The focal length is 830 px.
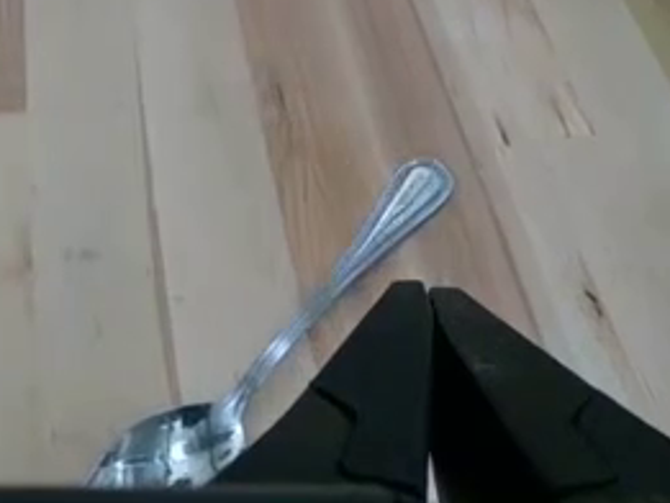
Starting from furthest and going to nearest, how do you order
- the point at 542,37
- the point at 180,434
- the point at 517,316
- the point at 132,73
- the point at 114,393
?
1. the point at 542,37
2. the point at 132,73
3. the point at 517,316
4. the point at 114,393
5. the point at 180,434

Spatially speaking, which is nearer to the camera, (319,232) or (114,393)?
(114,393)

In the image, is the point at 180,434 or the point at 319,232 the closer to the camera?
the point at 180,434

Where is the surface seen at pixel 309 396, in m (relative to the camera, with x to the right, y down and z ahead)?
(-0.002, 0.013, 0.074)

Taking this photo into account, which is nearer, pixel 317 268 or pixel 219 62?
pixel 317 268

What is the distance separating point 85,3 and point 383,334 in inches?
12.04

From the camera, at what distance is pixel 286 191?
311 mm

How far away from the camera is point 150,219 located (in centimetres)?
30.0

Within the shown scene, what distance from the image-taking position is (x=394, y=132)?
12.87 inches

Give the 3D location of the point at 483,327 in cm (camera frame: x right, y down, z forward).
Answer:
(1.6, 0.8, 9.1)

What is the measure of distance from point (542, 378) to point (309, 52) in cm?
28.5

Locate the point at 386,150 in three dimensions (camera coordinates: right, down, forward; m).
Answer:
(0.020, -0.040, 0.323)

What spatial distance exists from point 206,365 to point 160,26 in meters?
0.152

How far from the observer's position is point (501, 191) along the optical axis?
1.042 ft

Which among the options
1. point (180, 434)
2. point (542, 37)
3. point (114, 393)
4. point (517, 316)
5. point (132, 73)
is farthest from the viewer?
point (542, 37)

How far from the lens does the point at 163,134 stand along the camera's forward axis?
31.9cm

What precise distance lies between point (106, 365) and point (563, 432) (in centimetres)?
22.7

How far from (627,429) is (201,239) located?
0.793 feet

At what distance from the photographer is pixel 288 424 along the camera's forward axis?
6.9cm

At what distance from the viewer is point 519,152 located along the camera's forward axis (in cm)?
32.7

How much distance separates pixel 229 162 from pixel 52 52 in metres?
0.090

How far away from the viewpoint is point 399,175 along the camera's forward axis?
31.7 cm

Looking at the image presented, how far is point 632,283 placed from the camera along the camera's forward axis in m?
0.302
